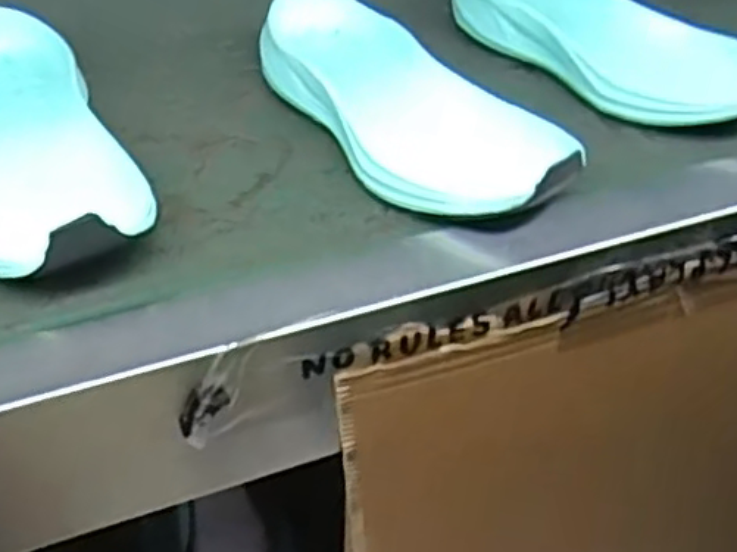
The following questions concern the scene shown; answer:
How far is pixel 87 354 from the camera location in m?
0.37

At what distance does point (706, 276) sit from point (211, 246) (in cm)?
24.3

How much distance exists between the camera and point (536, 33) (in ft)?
1.70

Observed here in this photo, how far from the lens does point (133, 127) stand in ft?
1.63

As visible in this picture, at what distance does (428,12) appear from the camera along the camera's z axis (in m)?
0.60

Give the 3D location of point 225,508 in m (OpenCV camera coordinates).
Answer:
(-0.124, 0.202, 0.757)

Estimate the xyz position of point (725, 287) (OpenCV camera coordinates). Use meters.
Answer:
(0.181, 0.006, 0.444)

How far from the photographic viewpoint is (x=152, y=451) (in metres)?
0.63

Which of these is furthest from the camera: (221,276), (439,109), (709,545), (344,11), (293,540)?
(293,540)

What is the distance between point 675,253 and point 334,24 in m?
0.23

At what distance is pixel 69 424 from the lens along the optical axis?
0.64 meters

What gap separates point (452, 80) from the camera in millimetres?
462

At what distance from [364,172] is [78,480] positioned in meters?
0.33

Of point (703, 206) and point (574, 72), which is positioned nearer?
point (703, 206)

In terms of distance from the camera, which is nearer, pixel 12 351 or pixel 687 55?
pixel 12 351

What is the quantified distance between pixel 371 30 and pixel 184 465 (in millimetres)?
341

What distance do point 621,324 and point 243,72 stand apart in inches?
10.61

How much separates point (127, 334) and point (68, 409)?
0.30m

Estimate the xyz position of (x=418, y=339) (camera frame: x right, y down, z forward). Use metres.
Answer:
(0.023, 0.029, 0.395)

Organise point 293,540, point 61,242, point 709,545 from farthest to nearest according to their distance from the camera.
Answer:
point 293,540, point 709,545, point 61,242

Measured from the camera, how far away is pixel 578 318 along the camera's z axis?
0.42 metres

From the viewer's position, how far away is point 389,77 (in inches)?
18.39
